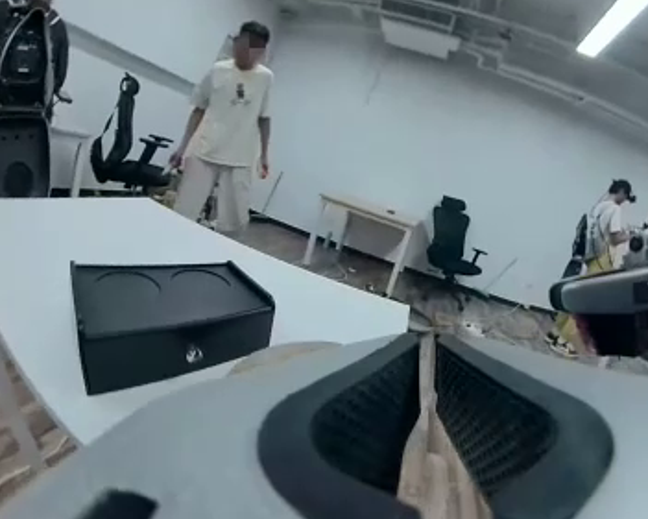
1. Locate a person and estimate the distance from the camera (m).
<233, 128>, 1.69 m
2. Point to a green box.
not in the image
